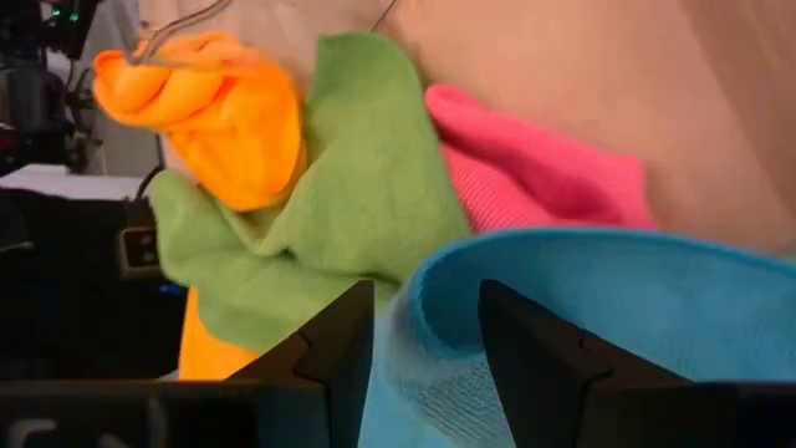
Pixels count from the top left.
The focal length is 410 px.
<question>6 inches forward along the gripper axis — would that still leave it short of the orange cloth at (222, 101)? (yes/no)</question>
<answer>Yes.</answer>
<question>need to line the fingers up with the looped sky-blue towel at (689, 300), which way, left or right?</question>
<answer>Right.</answer>
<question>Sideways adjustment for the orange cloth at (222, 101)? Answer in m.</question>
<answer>Left: 0.141 meters.</answer>
